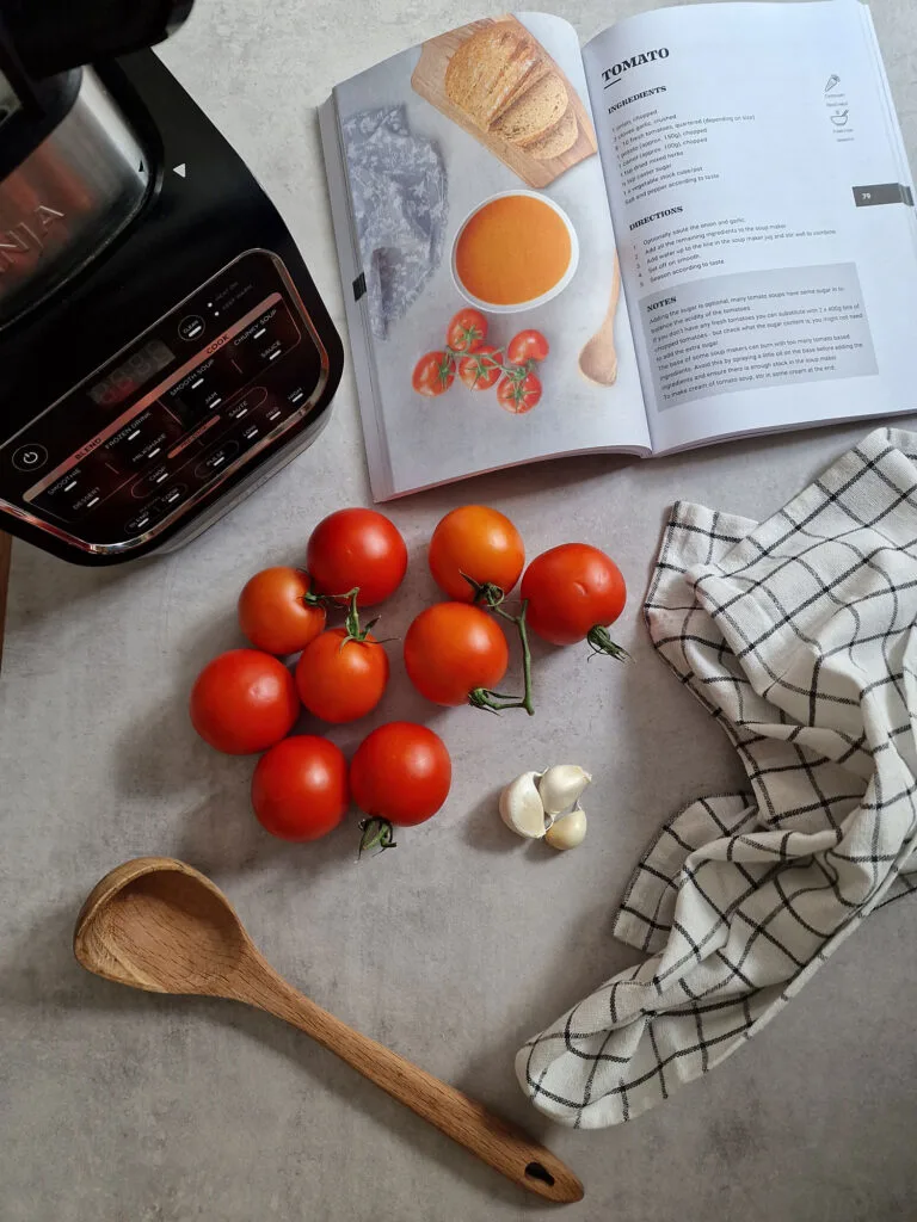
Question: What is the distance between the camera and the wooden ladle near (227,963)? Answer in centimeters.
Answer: 66.7cm

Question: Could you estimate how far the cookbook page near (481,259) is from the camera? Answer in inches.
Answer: 28.4in

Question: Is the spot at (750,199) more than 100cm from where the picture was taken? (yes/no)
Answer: No

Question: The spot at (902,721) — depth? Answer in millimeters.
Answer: 647mm

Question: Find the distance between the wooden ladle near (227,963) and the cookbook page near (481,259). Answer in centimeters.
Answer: 38.9cm

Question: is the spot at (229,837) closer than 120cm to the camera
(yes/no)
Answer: Yes

